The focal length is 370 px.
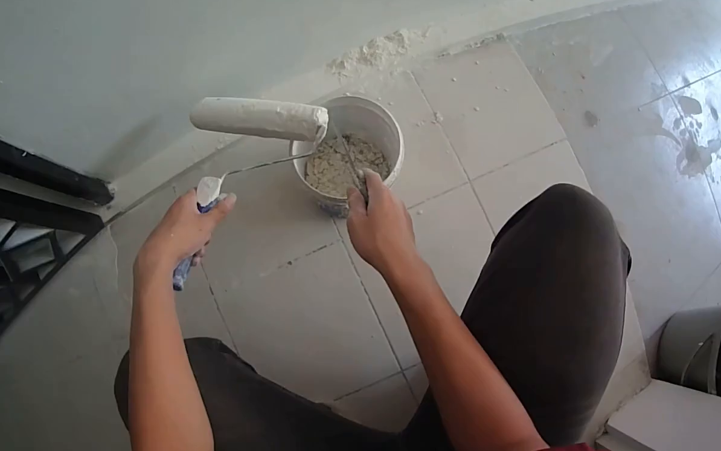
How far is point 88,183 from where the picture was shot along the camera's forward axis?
62.1 centimetres

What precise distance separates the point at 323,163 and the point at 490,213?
1.201ft

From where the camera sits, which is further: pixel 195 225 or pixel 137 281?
pixel 195 225

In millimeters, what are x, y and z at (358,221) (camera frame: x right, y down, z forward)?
(-3, -5, 421)

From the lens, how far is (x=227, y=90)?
0.71m

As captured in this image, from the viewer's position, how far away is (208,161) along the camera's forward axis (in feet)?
2.43

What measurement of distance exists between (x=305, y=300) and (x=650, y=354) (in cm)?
92.1

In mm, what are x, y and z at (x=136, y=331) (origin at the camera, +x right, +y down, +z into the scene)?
(-235, 110, 328)

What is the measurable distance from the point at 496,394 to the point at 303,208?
1.815ft

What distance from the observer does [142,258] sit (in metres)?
0.36

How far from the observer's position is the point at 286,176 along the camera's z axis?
0.78 meters

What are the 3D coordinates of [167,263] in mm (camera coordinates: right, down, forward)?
(-211, 41, 367)

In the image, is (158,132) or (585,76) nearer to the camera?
(158,132)

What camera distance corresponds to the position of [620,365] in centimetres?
69.5

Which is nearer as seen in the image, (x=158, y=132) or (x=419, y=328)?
(x=419, y=328)

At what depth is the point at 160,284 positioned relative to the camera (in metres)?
0.35

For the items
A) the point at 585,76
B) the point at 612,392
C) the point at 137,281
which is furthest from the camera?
the point at 585,76

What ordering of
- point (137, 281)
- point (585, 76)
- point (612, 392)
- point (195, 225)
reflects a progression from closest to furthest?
point (137, 281) < point (195, 225) < point (612, 392) < point (585, 76)

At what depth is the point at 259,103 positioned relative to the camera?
539 mm

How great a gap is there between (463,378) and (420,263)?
0.432ft

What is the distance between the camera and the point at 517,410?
0.31 meters

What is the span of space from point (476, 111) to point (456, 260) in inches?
13.53

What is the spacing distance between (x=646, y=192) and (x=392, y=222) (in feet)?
2.66
